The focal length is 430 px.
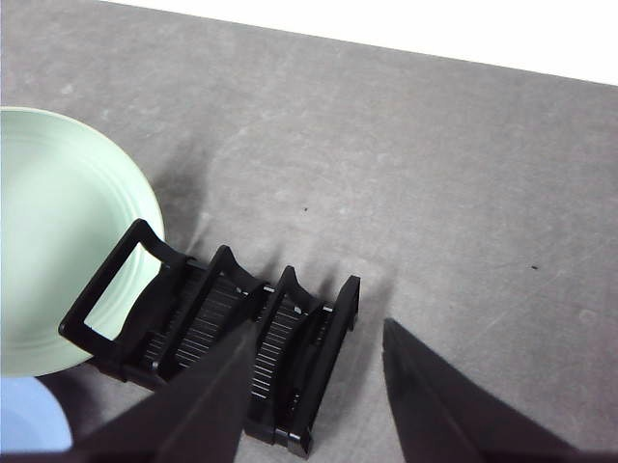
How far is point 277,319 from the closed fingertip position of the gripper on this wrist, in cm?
25.1

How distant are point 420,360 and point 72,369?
36.4 centimetres

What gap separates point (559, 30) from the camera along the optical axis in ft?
1.658

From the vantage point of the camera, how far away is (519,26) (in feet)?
1.697

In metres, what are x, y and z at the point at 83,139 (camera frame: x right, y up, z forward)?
(-0.192, 0.075, 0.360)

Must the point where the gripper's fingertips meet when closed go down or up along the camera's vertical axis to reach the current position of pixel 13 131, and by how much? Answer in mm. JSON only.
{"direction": "up", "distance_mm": 103}

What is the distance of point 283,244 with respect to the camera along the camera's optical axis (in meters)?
0.424

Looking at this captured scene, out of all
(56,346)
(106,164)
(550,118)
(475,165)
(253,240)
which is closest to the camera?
(56,346)

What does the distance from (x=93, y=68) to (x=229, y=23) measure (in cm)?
19.8

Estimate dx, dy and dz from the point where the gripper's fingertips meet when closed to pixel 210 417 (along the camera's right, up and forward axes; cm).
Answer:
(-2.2, -0.7, -3.8)

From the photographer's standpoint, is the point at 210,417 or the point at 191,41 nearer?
the point at 210,417

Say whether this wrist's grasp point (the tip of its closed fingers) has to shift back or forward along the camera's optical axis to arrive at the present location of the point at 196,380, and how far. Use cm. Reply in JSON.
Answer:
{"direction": "back", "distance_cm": 3.6}

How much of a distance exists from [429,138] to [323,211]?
15.5cm

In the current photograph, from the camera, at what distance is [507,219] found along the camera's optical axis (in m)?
0.428

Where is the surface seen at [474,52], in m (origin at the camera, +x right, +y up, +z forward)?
(0.202, 0.228, 0.560)

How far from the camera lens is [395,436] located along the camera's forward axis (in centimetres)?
32.8

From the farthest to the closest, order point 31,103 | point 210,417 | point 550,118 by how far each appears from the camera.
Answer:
point 31,103
point 550,118
point 210,417

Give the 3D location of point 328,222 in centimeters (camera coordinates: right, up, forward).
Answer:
(1.2, 0.8, 43.7)

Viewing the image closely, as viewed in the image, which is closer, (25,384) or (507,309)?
(25,384)

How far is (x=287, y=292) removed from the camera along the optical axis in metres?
0.333

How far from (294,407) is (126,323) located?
14.8 cm

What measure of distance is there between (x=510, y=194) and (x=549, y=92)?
17.5 centimetres

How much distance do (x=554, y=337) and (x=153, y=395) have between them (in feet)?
1.196

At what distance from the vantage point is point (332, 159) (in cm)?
48.2

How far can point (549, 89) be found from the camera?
52.9 centimetres

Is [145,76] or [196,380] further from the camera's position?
[145,76]

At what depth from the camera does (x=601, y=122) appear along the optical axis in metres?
0.494
